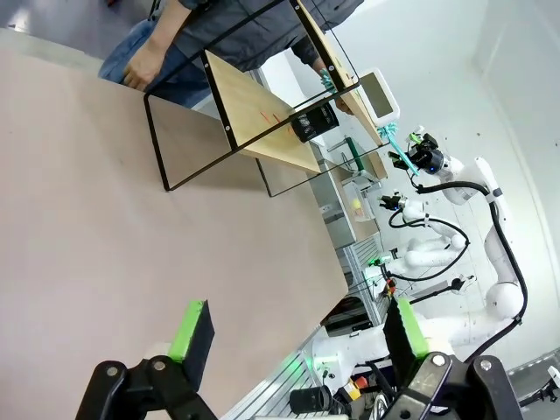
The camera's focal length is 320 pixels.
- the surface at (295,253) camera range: 2.9 ft.
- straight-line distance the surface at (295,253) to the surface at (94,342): 2.1 ft.
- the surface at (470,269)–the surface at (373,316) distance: 5.9 ft.
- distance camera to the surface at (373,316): 6.7 ft.
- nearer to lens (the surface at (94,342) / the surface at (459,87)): The surface at (94,342).
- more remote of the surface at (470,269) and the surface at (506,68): The surface at (470,269).
